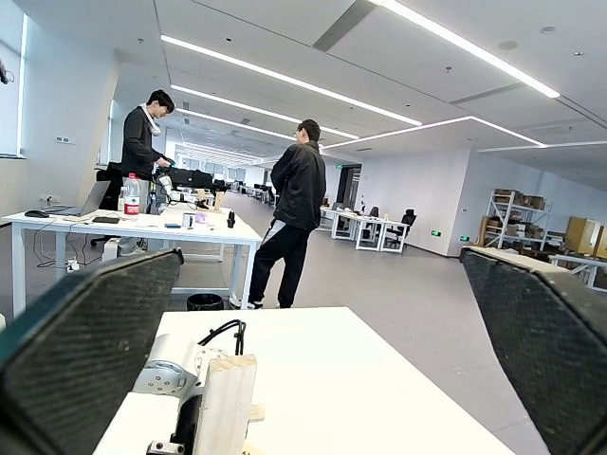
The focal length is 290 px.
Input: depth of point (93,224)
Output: 168 cm
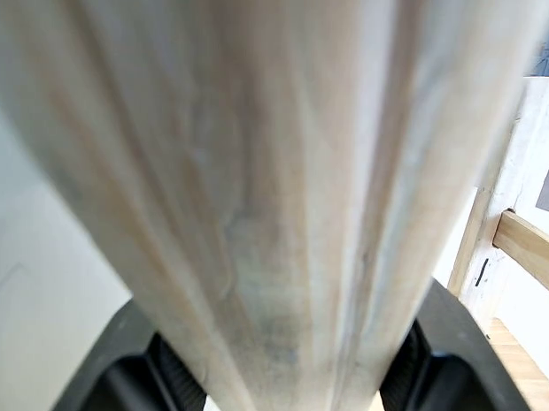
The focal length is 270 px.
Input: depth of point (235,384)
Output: 6 cm
